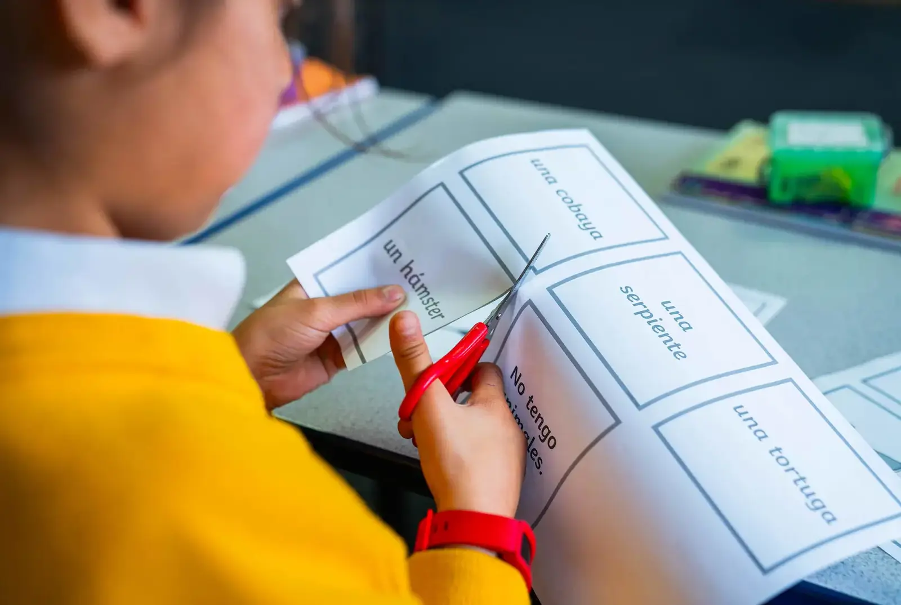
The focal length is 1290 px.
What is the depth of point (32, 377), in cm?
54.2
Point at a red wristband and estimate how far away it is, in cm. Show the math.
Location: (480, 537)
Opposite edges: (420, 522), (534, 548)
Span in the image = sqrt((534 - 420)**2 + (548 - 522)**2) = 117 px
Physical span ~ 5.8 cm
Depth = focal length * physical span / span in the image = 1290 * 5.8 / 117 = 63.9 cm
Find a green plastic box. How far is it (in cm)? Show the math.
Location: (826, 157)
Opposite edges: (770, 162), (890, 151)
Span in the image = sqrt((890 - 770)**2 + (162 - 151)**2) = 121 px
Physical span ~ 8.9 cm
Depth = focal length * physical span / span in the image = 1290 * 8.9 / 121 = 94.9 cm
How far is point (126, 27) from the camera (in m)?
0.552
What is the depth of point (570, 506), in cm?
66.0
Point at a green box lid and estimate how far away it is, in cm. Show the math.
Location: (829, 133)
Opposite edges: (770, 130), (890, 135)
Span in the image = sqrt((890 - 770)**2 + (135 - 130)**2) = 120 px
Physical span ~ 8.9 cm
Depth = focal length * physical span / span in the image = 1290 * 8.9 / 120 = 95.7 cm
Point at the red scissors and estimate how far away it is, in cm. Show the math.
Location: (462, 351)
Opposite edges: (403, 419), (549, 234)
Span in the image = sqrt((549 - 403)**2 + (419 - 234)**2) = 236 px
Physical span ~ 12.7 cm
Depth = focal length * physical span / span in the image = 1290 * 12.7 / 236 = 69.4 cm
